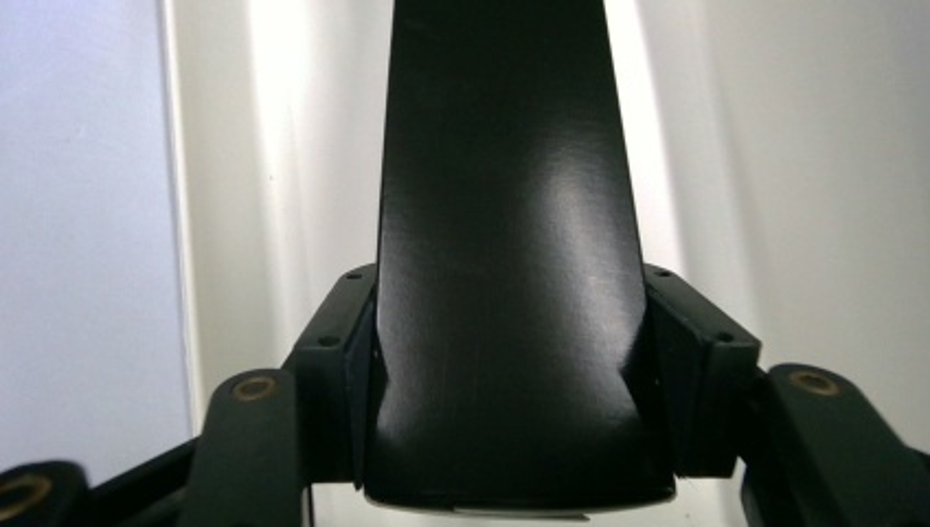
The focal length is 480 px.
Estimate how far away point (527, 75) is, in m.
0.097
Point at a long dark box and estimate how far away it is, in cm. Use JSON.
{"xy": [507, 427], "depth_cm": 7.9}
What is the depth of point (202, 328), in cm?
14.0
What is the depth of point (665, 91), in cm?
19.7
